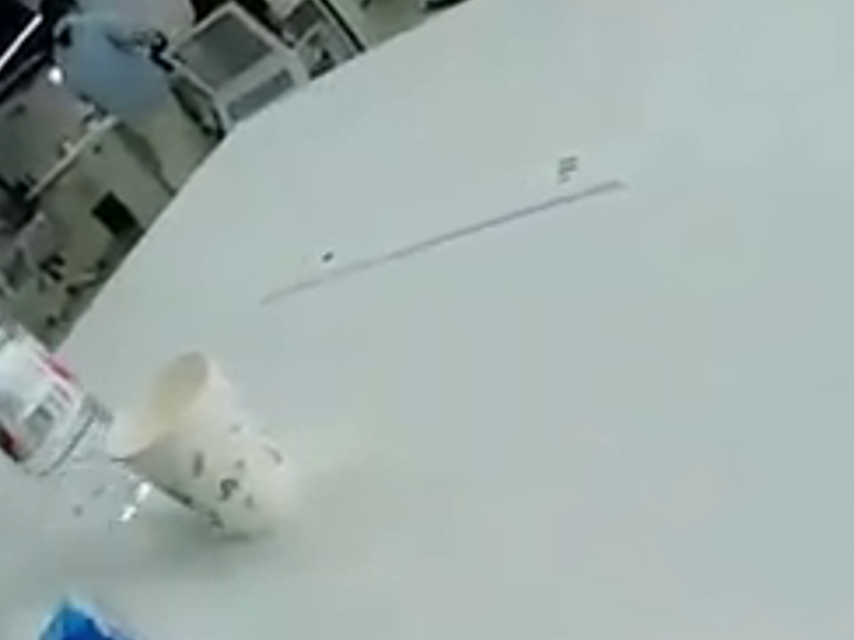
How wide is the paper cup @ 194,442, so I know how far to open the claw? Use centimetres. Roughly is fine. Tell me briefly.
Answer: In reality, the paper cup @ 194,442 is 5 centimetres wide.
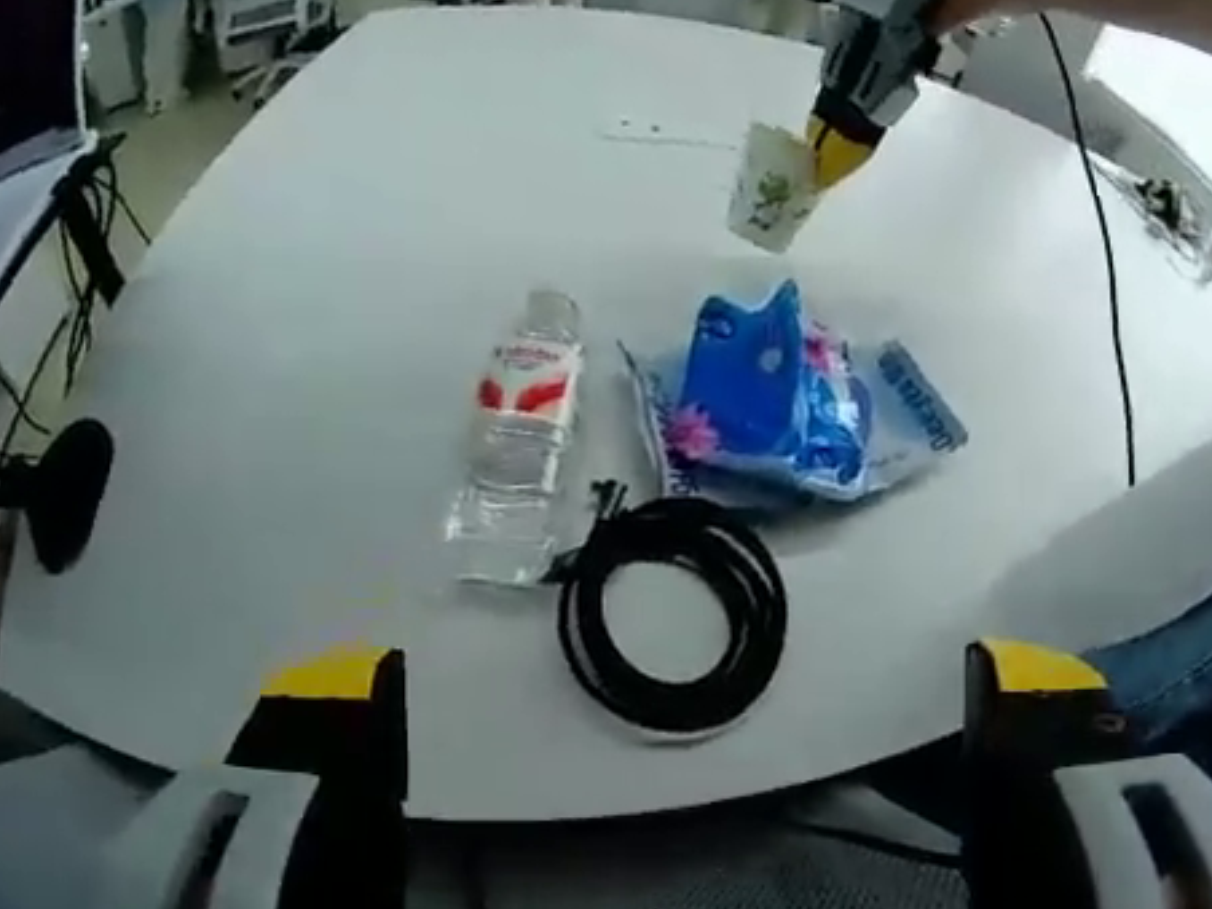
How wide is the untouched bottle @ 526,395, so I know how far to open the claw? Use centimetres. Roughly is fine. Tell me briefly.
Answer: In reality, the untouched bottle @ 526,395 is 5 centimetres wide.
